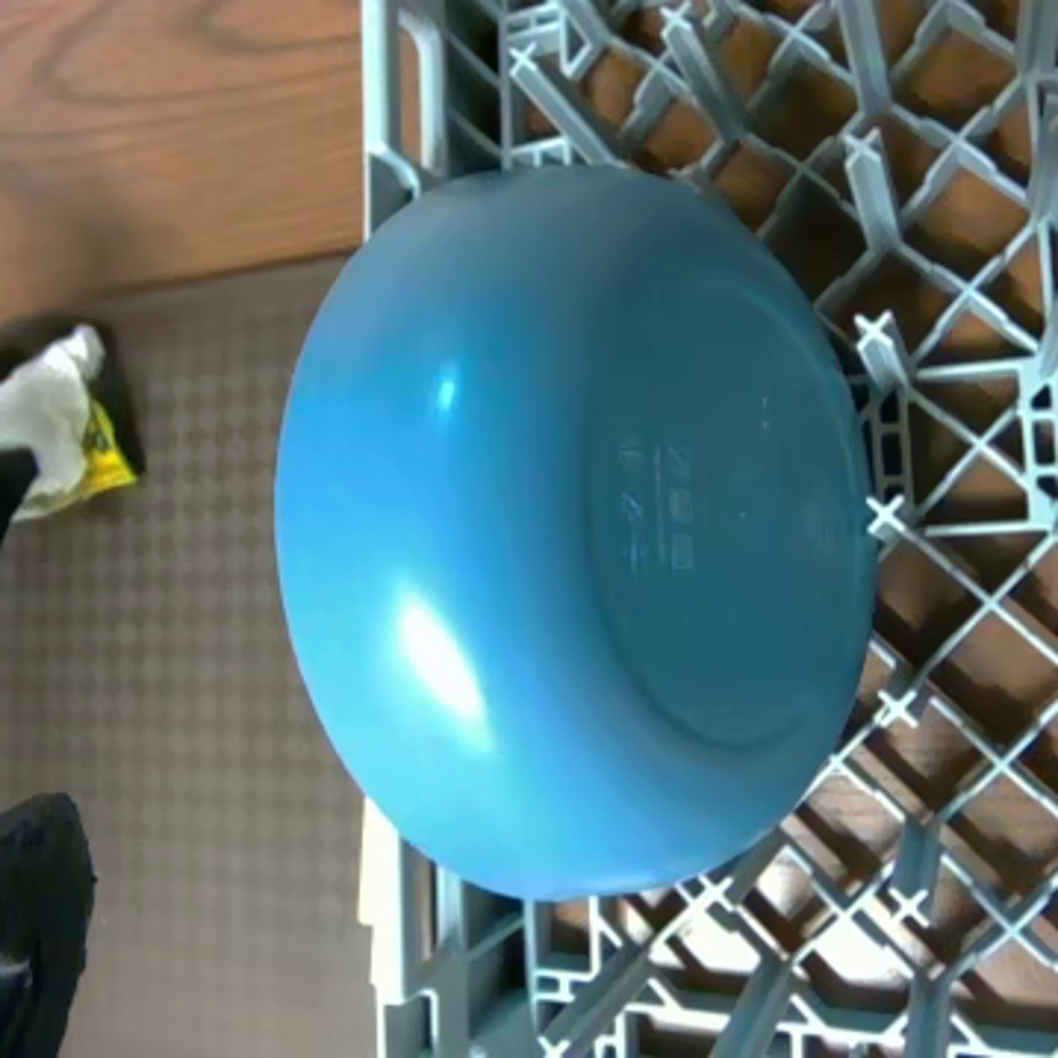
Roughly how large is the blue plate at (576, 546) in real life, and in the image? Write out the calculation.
Actual span ≈ 17.0 cm
Edges: (534, 171), (614, 891)
Span in pixels = sqrt((614 - 534)^2 + (891 - 171)^2) = 724 px
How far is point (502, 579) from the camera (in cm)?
18.7
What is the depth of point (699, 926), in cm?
36.5
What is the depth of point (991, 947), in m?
0.324
